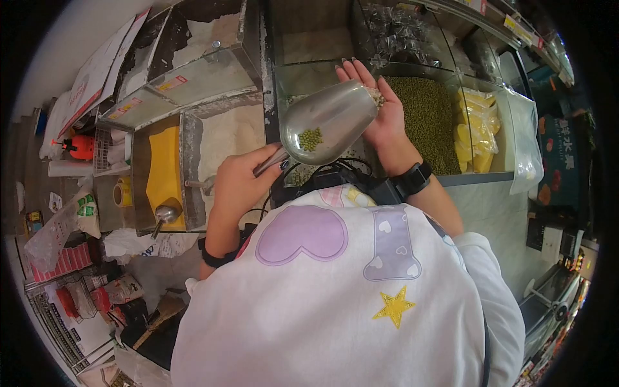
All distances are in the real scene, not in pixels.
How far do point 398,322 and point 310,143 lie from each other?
0.261 m

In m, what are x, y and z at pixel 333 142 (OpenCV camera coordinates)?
(0.049, -0.081, 0.296)

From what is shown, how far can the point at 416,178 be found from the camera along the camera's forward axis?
247 mm

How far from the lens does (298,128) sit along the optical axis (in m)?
0.279

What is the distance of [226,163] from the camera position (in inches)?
9.73

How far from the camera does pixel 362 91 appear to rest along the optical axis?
9.93 inches

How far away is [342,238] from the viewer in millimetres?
165

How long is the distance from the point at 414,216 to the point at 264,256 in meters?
0.142

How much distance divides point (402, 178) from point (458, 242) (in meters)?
0.124

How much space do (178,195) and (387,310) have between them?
737 millimetres

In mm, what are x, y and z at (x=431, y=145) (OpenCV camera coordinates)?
(416, -159, 525)

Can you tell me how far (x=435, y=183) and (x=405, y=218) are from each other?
136 mm

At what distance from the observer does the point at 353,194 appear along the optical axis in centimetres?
27.0

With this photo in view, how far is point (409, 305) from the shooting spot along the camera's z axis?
123 mm

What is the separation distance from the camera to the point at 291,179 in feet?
2.165

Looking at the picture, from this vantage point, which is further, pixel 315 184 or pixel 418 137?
pixel 418 137

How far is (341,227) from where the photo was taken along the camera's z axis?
0.558 feet

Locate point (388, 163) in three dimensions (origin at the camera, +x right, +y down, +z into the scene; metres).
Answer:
(0.128, -0.047, 0.271)

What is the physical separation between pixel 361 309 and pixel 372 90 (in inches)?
11.45
